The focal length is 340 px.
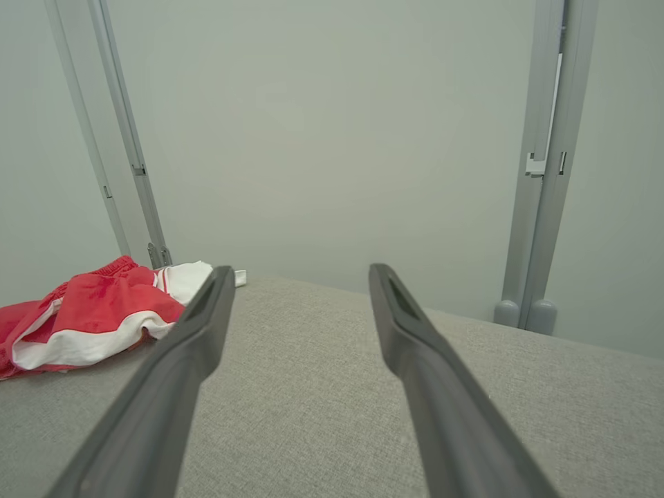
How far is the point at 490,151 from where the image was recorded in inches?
22.00

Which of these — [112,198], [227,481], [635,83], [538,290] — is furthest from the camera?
[112,198]

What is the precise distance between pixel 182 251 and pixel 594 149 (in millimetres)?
947

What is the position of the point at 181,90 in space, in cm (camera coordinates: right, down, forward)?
(-35.6, -37.9, 76.8)

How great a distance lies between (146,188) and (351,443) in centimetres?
94.6

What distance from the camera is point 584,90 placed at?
0.490m

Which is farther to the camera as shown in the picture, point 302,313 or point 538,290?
point 538,290

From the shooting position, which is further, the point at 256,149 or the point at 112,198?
the point at 112,198

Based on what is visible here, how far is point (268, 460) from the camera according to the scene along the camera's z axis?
0.222m

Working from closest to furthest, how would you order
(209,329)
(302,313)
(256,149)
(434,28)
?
(209,329), (302,313), (434,28), (256,149)

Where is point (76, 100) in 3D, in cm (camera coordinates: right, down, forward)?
(-62.3, -36.5, 75.1)

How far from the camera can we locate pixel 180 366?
0.070 m

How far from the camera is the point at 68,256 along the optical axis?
0.774m

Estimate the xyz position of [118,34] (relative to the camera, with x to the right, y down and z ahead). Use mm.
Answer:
(-540, -550, 791)

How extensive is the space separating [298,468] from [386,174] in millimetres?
519

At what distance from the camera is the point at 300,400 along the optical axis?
268 millimetres

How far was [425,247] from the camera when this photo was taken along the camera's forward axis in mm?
659

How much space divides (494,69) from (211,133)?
0.580m

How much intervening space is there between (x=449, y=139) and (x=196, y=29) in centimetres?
57.8

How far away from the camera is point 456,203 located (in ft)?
1.992

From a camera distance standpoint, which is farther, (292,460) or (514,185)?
(514,185)

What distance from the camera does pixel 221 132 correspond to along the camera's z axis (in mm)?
763

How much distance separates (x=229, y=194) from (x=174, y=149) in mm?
203
